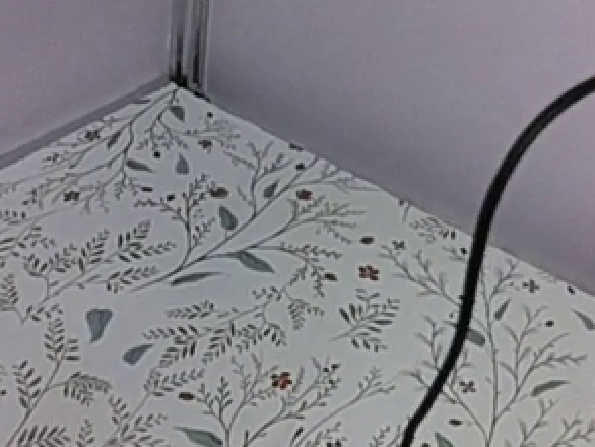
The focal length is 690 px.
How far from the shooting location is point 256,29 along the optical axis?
0.70 metres

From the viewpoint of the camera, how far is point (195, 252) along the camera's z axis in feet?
1.76

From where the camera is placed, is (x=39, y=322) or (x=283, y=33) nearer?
(x=39, y=322)

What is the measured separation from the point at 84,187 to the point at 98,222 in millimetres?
47

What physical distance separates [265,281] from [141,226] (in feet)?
0.37

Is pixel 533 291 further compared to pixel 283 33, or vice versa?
pixel 283 33

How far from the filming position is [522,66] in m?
0.55

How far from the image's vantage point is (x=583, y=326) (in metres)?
0.52

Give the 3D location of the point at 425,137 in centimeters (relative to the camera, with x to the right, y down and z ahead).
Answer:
(12.1, -8.2, 64.4)

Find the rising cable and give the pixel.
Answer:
(545, 114)

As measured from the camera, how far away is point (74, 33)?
0.63 meters

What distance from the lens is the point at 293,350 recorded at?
0.47m

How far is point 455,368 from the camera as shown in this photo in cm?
47.2

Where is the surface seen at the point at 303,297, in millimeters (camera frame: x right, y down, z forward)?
(4, 55, 512)

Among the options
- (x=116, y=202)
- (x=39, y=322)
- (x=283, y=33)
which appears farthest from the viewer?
(x=283, y=33)

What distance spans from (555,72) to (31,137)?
48.9 cm

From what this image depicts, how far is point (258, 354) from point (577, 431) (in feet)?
0.74

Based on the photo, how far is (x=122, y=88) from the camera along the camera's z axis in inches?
28.45
